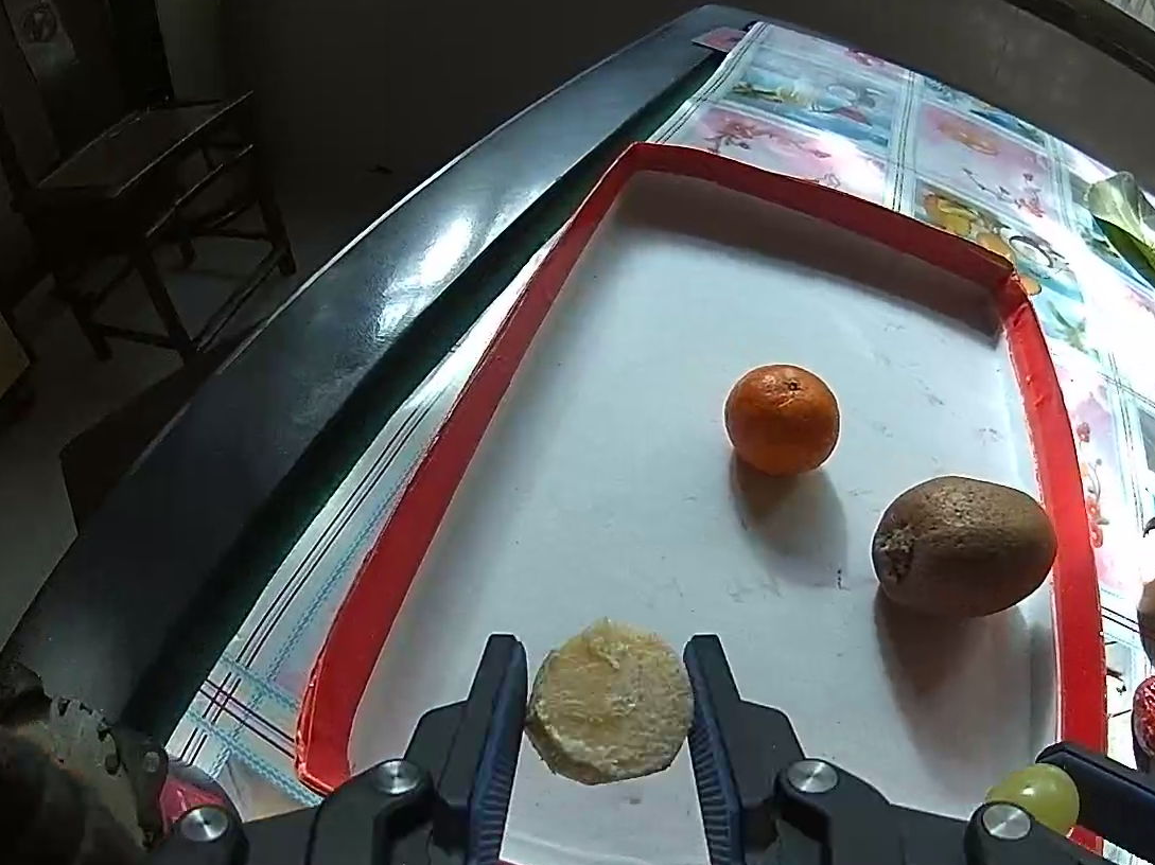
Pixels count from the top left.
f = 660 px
Camera distance of the pale banana slice seen at column 613, row 698?
108 mm
Camera distance of the kiwi seen at column 961, row 550?
151 mm
Camera distance of the tangerine seen at column 779, row 416?
186 mm
Camera distance of the red-rimmed white tray?
199 mm
width of the tangerine seen at column 779, row 416?
35 mm
